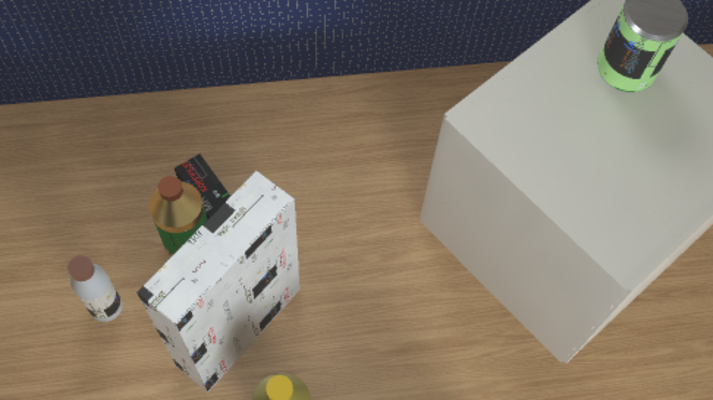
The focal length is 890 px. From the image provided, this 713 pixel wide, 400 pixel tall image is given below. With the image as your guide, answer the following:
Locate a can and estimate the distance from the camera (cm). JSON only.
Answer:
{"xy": [641, 38], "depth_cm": 99.7}

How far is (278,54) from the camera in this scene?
158.8 cm

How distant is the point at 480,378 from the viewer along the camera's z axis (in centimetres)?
121.4

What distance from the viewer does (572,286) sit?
3.489 feet

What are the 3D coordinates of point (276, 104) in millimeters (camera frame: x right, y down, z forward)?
(-123, -147, 1400)

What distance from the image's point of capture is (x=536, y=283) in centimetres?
113.8

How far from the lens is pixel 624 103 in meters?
1.08

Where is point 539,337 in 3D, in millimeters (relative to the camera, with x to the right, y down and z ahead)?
(258, 194, 1235)

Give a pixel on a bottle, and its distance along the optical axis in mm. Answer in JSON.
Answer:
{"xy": [176, 213], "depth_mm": 1162}

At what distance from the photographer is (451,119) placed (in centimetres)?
106.1

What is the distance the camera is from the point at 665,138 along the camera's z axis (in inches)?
41.76

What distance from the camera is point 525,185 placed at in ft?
3.36
